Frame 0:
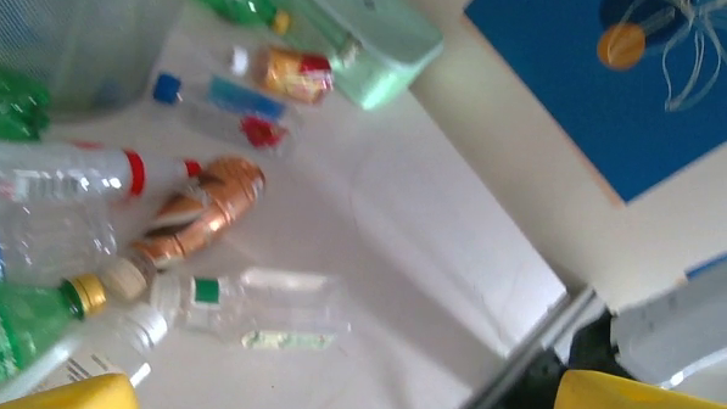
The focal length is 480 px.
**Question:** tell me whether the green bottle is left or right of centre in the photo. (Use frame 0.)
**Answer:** Left.

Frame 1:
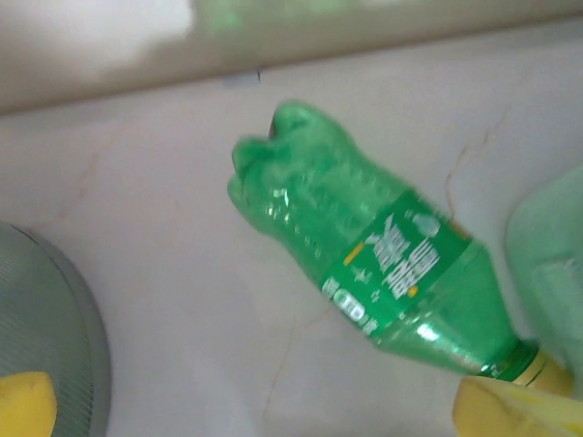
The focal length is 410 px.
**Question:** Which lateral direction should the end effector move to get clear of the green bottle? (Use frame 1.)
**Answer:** Left.

